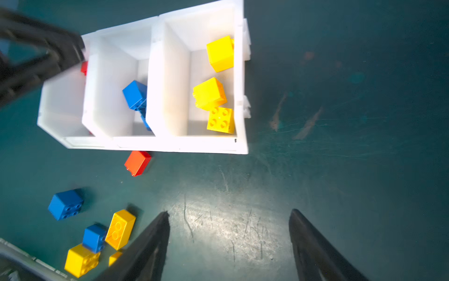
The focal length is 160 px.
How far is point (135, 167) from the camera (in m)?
0.287
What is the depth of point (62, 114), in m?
0.299
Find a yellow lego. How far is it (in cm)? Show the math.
Pixel: (124, 219)
Opposite edges: (110, 226), (130, 233)
Apparent size = sqrt((130 - 110)**2 + (233 - 226)**2) = 21 px
Real size ~ 3.8 cm
Depth = focal length * real size / apparent size = 160 * 3.8 / 21 = 29.0 cm
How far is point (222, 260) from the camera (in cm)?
24.3
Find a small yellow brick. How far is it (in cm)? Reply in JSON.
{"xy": [209, 96], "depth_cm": 23.8}
